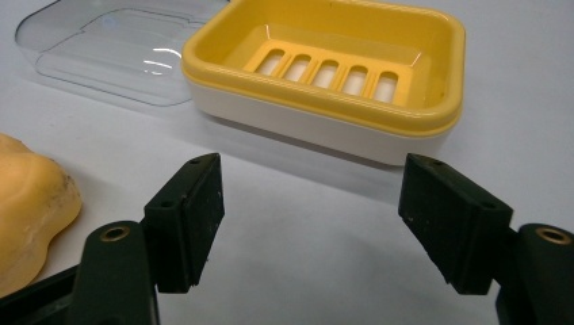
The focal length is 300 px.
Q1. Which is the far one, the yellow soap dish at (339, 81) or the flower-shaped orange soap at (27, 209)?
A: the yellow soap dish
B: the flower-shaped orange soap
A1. A

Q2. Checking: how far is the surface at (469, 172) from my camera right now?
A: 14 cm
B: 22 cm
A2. A

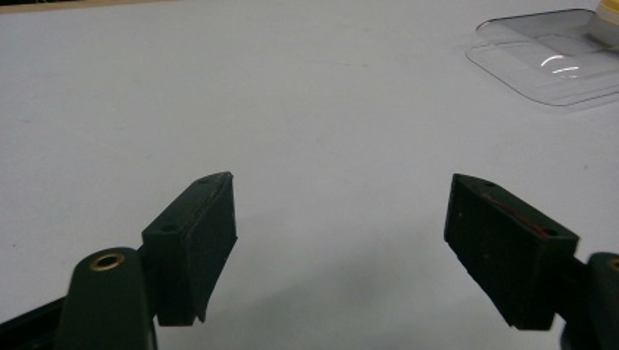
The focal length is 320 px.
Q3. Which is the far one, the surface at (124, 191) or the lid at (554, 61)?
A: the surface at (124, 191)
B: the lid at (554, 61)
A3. B

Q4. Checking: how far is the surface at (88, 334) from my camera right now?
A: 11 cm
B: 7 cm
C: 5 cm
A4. C

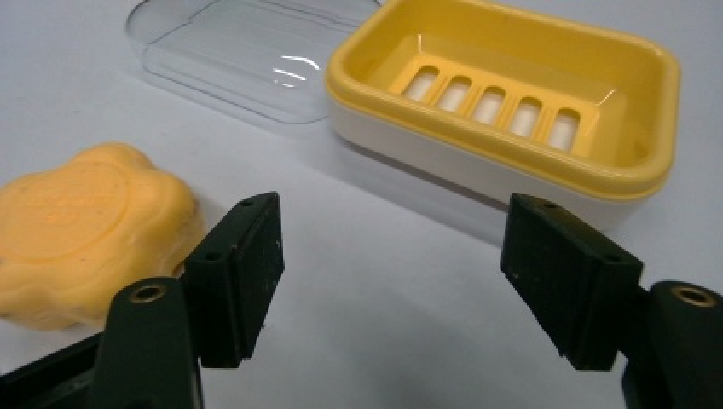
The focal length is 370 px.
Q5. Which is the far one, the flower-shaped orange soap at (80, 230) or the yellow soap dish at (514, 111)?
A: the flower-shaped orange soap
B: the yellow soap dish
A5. B

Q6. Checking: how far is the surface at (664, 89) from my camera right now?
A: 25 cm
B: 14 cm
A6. B

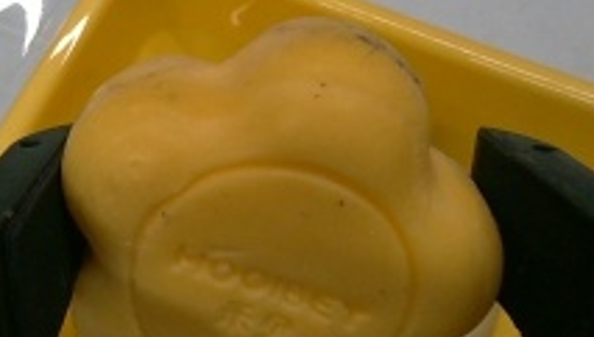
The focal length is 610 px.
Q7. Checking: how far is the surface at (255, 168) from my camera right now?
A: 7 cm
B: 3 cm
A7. A

